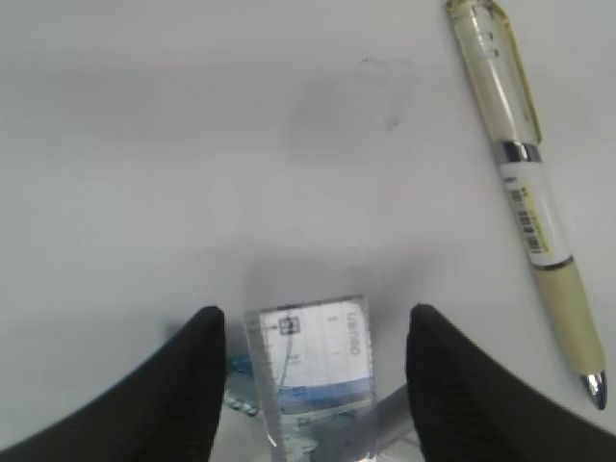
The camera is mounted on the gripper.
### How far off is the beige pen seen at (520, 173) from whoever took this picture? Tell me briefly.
The camera is 137 mm from the beige pen seen at (520, 173).

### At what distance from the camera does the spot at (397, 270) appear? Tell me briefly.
The spot at (397, 270) sits about 147 mm away.

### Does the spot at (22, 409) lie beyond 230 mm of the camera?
No

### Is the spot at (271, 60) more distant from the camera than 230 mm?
No

